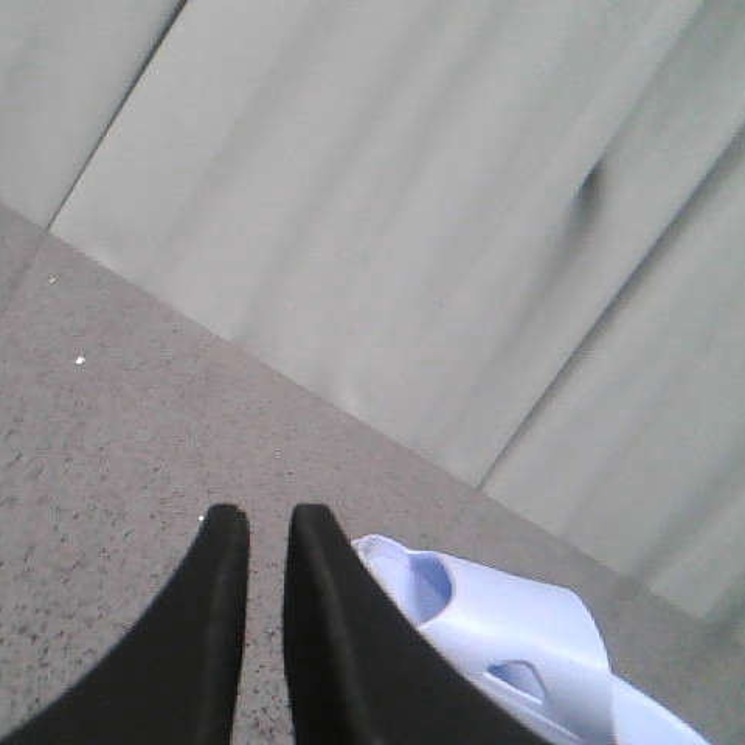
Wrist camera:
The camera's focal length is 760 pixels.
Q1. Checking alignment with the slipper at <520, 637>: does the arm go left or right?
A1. Right.

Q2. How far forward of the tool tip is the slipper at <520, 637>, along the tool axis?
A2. Roughly 18.5 centimeters.

